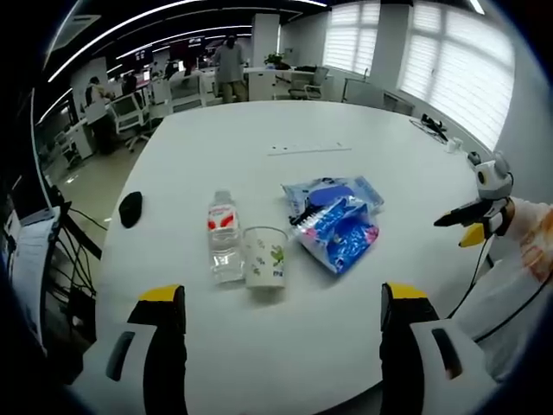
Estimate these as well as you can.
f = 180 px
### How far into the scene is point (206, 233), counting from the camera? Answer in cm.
32 centimeters

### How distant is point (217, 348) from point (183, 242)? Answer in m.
0.20 meters

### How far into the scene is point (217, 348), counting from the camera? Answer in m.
0.19 meters

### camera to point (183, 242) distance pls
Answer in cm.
30 centimeters

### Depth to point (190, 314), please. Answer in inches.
8 inches

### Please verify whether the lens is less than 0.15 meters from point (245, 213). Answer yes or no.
no

